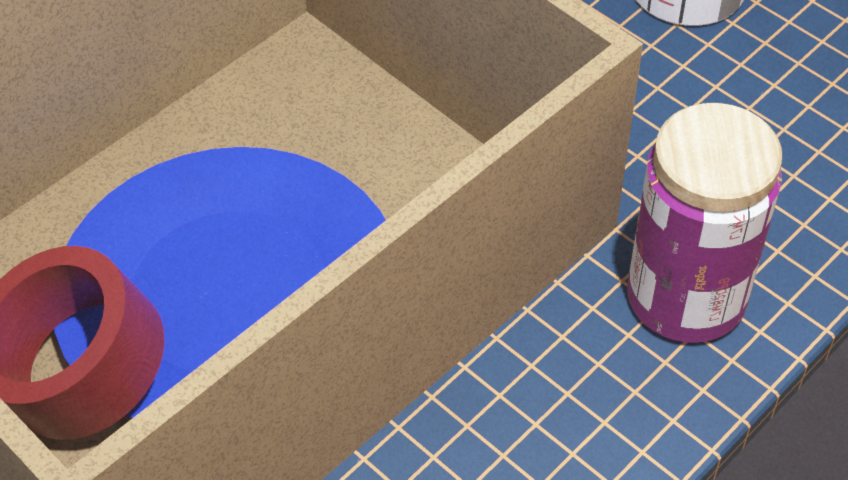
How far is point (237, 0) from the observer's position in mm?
1024

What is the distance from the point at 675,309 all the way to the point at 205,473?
0.301m

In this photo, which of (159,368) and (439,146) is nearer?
(159,368)

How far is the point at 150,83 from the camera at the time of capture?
3.308 feet

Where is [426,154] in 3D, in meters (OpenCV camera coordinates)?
(0.002, -0.058, 1.007)

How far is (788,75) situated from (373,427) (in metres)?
0.402

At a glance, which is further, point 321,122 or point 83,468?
point 321,122

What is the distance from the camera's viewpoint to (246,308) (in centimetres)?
93.0

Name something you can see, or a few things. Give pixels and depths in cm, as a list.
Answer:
- jar (703, 221): 81.6 cm

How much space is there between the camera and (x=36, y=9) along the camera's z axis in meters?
0.891

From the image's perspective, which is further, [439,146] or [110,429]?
[439,146]

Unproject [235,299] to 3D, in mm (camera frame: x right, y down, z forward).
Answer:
(-118, 37, 934)

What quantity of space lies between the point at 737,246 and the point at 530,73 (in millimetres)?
172

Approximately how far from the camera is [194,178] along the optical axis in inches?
38.70

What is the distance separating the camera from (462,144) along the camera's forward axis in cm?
101.2

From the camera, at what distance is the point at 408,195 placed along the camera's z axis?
0.986 m

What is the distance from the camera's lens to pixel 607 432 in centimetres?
88.2

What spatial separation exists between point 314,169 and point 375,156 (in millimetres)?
47
